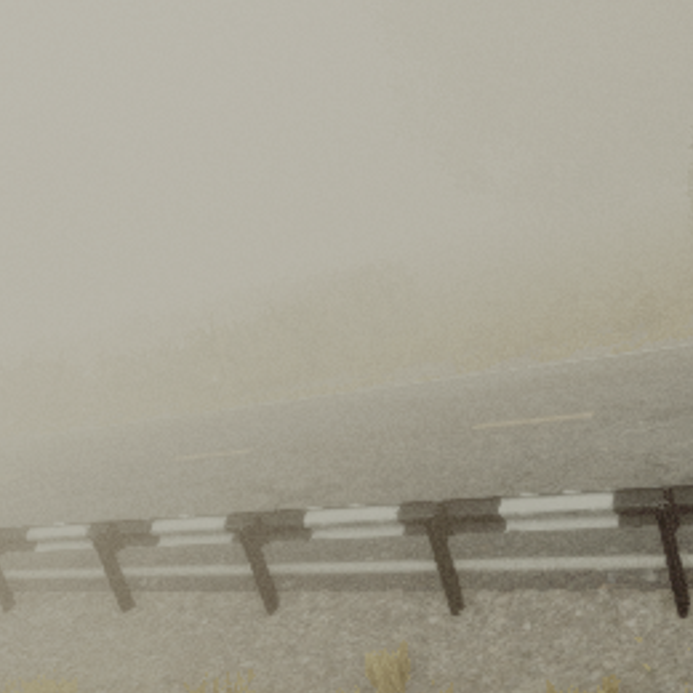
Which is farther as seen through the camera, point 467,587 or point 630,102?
point 630,102

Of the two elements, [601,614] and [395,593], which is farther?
[395,593]

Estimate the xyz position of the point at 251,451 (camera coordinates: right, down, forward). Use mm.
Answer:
(-1334, 1679, 13807)

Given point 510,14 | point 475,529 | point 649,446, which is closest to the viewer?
point 475,529

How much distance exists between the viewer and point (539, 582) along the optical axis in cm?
675

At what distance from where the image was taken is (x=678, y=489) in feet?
18.8

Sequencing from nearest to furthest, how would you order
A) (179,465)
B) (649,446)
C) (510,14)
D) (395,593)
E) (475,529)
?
(475,529) < (395,593) < (649,446) < (179,465) < (510,14)

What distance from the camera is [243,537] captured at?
8002 millimetres

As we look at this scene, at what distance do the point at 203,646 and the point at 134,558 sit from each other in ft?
9.50

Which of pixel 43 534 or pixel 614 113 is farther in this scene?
pixel 614 113

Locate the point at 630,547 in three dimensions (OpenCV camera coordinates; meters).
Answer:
(2.34, 1.66, 6.62)

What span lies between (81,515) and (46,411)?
48.1 feet

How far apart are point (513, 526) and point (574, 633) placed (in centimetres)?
101

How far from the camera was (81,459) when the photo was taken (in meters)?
17.4

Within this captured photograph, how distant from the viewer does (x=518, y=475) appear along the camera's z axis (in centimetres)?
897

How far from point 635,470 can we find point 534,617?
7.78ft

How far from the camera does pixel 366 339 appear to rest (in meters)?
22.3

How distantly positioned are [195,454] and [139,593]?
204 inches

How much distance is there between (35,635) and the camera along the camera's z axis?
9604 millimetres
